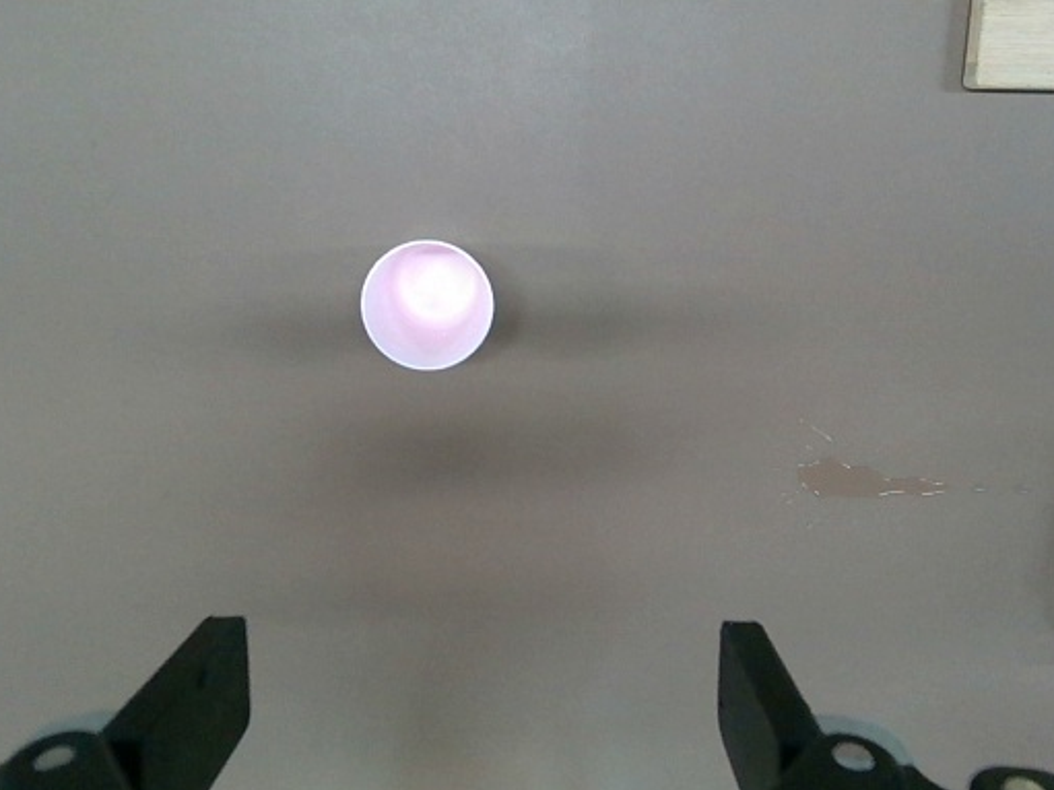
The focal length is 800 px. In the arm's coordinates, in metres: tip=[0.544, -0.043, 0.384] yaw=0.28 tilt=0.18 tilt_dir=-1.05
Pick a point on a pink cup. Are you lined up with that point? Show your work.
Pink cup: at (430, 302)
Spot straight below the gripper: (497, 281)
Error right in the picture ≈ -0.045 m
Error up in the picture ≈ -0.011 m
Picture right, in the arm's axes = (cos(yaw), sin(yaw)) = (cos(0.28), sin(0.28)) = (0.961, 0.276)
Picture up, in the arm's axes = (-sin(yaw), cos(yaw)) = (-0.276, 0.961)
Move = error right × picture right + error up × picture up = -0.045 × (0.961, 0.276) + (-0.011) × (-0.276, 0.961) = (-0.040, -0.023) m
Target = tip + move = (0.544, -0.043) + (-0.040, -0.023) = (0.504, -0.066) m
Length of the move = √((-0.040)² + (-0.023)²) = 0.046 m
Lined up (within 0.02 m)? 0.046 ≥ 0.02, so no
